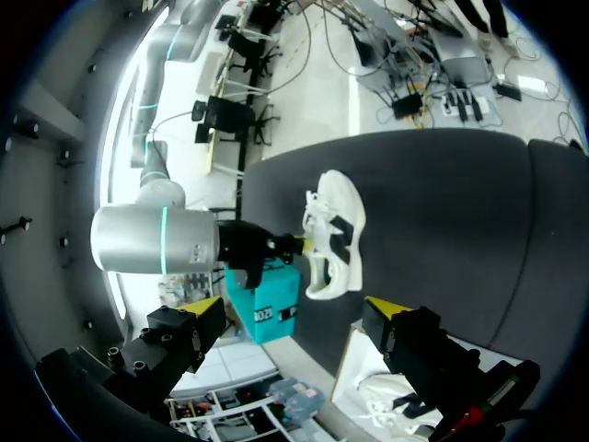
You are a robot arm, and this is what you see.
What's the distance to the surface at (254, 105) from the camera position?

Estimated at 293.4cm.

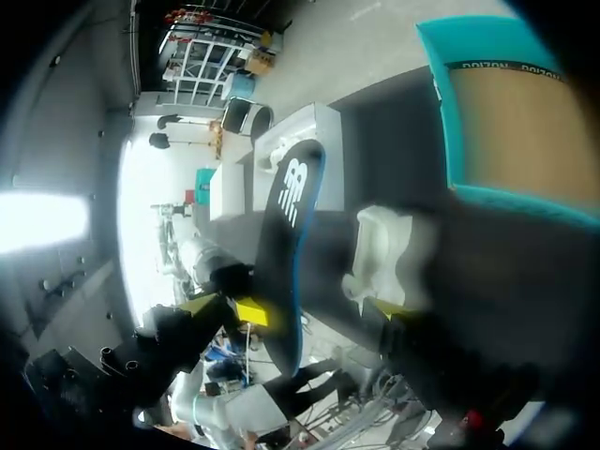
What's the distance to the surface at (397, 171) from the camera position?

Estimated at 37.6cm.

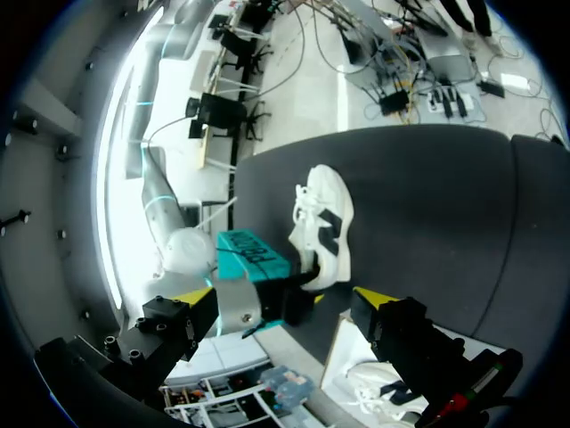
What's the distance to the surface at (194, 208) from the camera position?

Estimated at 263.5cm.

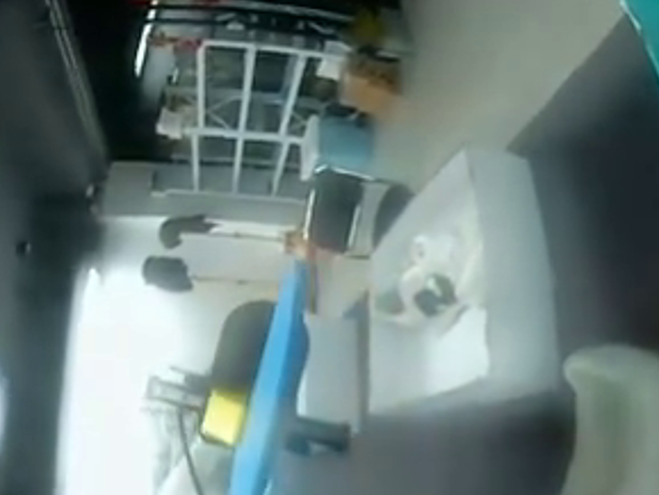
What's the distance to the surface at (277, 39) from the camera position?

Estimated at 320.1cm.

